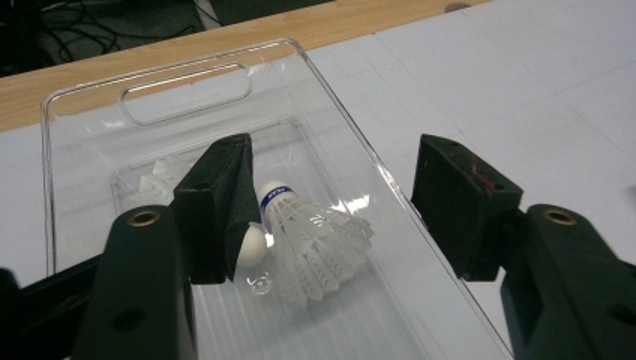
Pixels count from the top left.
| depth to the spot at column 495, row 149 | 11.1 in |
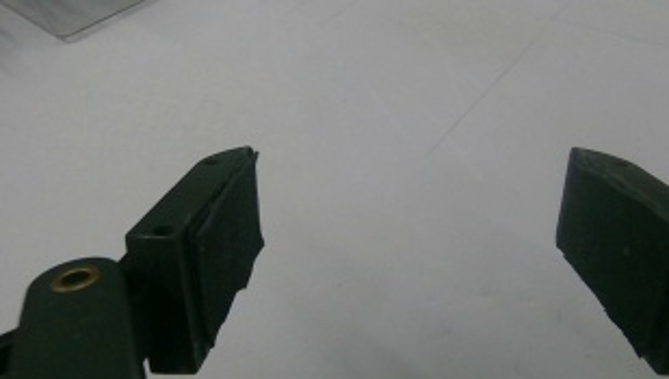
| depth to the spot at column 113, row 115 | 9.9 in |
